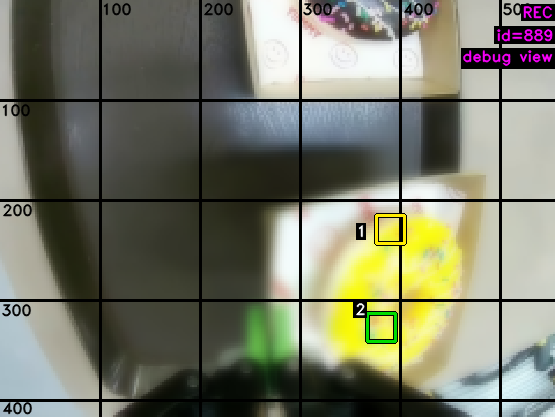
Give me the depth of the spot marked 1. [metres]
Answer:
0.147 metres.
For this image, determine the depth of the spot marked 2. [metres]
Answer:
0.157 metres.
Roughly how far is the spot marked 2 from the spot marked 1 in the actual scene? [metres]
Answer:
0.050 metres.
